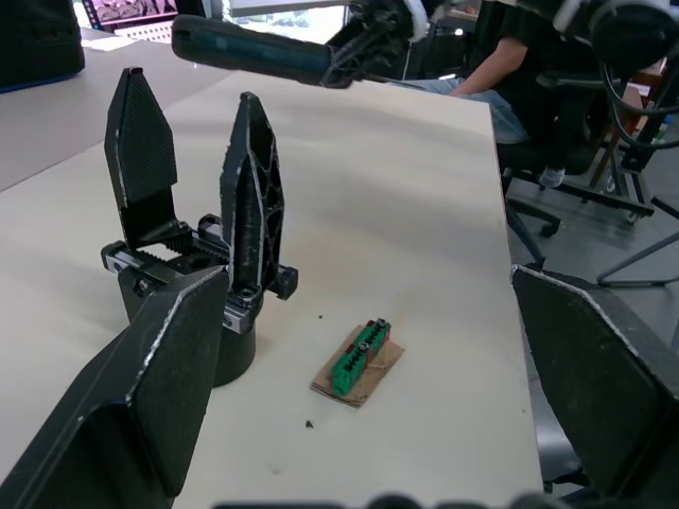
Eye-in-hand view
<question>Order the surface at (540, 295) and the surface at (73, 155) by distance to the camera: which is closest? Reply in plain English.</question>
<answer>Looking at the surface at (540, 295) and the surface at (73, 155), what sits nearer the lens is the surface at (540, 295).</answer>
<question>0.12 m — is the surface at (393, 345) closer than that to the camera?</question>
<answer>Nope</answer>
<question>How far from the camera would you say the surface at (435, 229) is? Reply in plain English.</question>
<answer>The depth of the surface at (435, 229) is 0.340 m.</answer>
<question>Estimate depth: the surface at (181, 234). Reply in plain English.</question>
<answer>From the viewpoint of this photo, the surface at (181, 234) is 0.195 m away.</answer>
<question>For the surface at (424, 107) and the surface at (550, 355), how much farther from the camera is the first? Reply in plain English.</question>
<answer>The range offset of the surface at (424, 107) beyond the surface at (550, 355) is 0.512 m.</answer>
